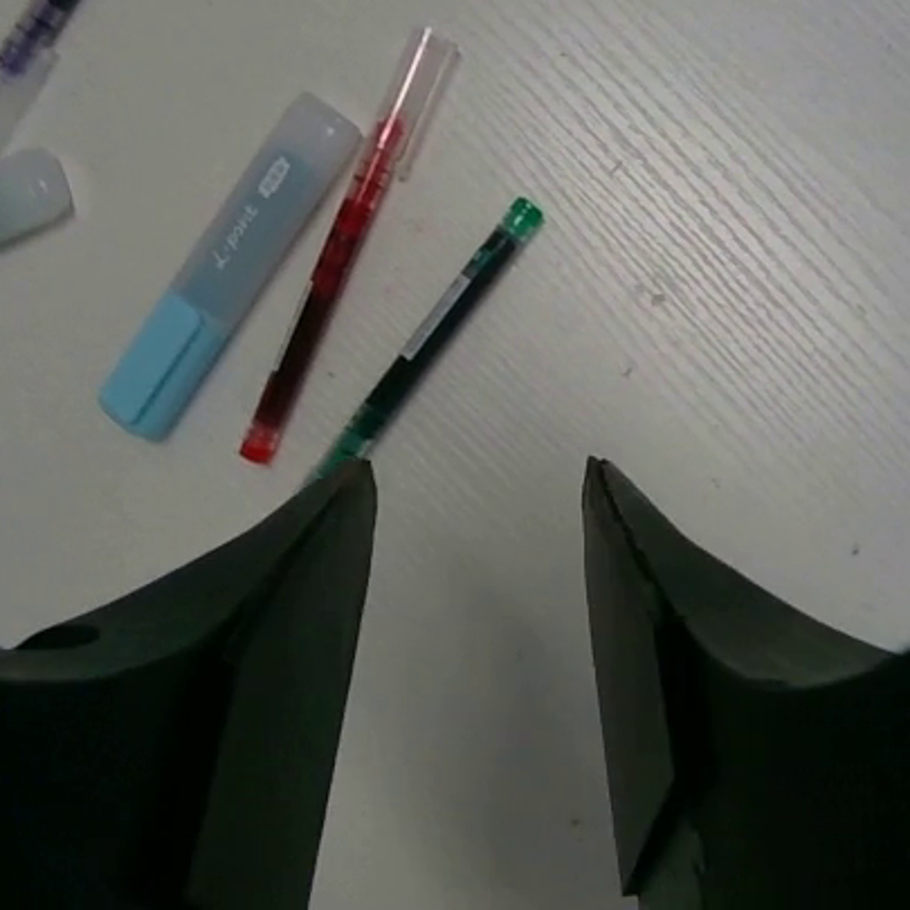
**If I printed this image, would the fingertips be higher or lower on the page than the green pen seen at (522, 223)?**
lower

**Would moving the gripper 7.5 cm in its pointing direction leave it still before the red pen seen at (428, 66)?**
yes

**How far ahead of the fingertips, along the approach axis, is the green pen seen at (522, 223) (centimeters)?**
about 11.9 cm

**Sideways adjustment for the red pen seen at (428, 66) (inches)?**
0.8 in left

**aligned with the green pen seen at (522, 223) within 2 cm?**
no

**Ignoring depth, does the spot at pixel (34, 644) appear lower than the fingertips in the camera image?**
yes

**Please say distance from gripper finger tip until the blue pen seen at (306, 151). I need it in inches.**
about 6.1 in

